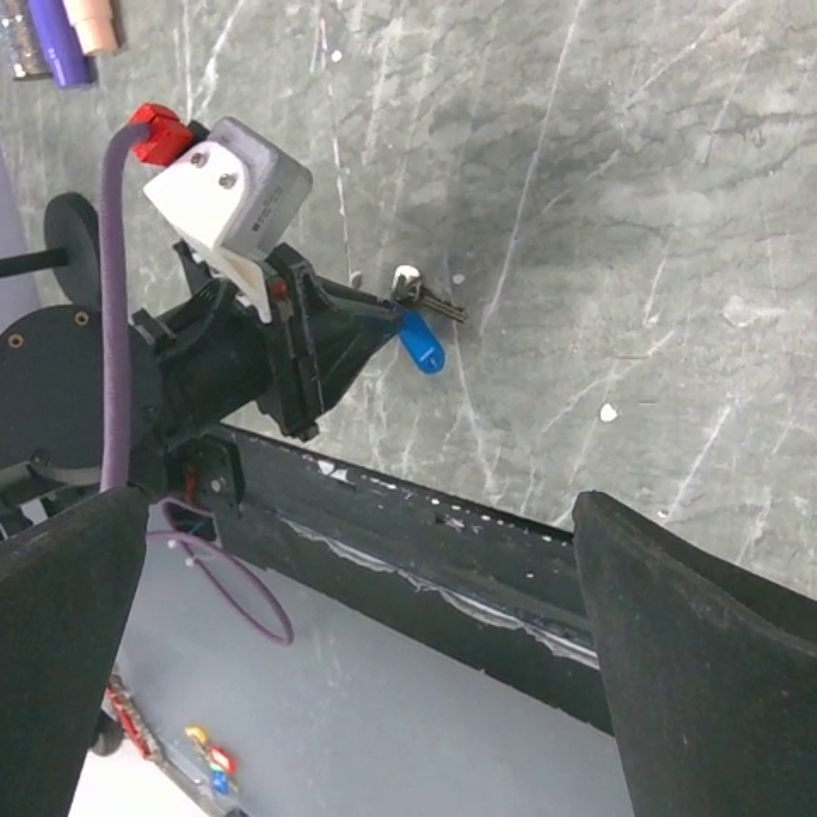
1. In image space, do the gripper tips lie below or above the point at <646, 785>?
above
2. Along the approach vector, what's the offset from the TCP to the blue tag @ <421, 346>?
22.1 cm
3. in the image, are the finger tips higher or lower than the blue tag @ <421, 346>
lower
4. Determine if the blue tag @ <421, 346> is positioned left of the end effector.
no
